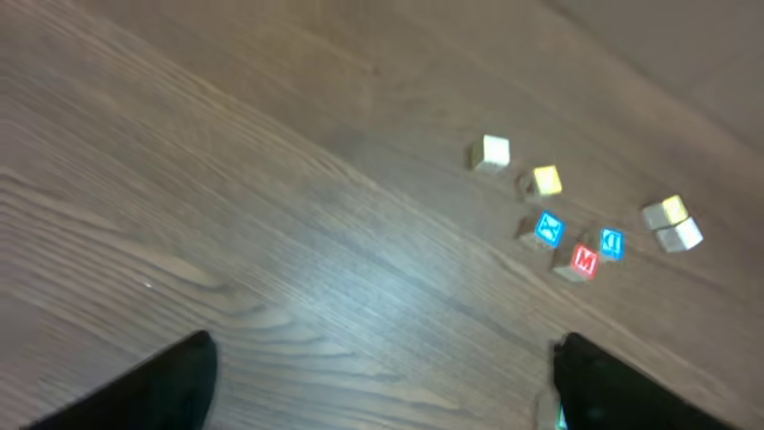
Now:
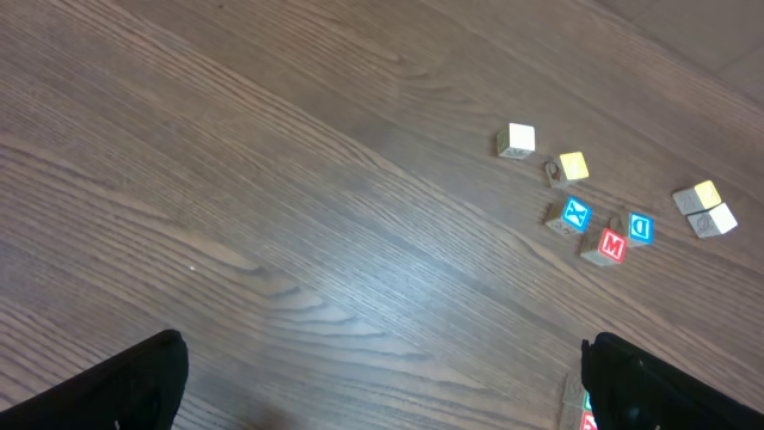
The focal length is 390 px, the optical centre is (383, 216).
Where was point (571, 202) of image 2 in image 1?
[544, 216]
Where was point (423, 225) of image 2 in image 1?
[395, 239]
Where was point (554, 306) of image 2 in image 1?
[528, 322]
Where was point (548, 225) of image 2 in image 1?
[522, 239]
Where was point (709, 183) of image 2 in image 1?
[677, 198]
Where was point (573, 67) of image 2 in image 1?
[546, 82]
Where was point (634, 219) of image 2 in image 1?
[606, 233]
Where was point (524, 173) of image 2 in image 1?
[498, 187]
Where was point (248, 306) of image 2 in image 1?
[209, 326]
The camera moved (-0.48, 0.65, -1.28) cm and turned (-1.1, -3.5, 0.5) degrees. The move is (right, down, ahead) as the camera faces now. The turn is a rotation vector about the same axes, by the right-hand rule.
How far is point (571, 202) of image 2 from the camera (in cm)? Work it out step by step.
In image 1: (544, 216)
Lens distortion: small
Without the rotation = (544, 216) rotated by (1.1, 3.5, -0.5) degrees = (573, 207)
Parallax in y = 207 - 202 = 5 px, too small to triangulate
Estimated depth ~ 41.9 cm
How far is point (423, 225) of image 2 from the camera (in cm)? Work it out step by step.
In image 1: (395, 239)
Lens distortion: small
Without the rotation = (395, 239) rotated by (1.1, 3.5, -0.5) degrees = (419, 231)
Parallax in y = 231 - 225 = 6 px, too small to triangulate
Estimated depth ~ 41.0 cm
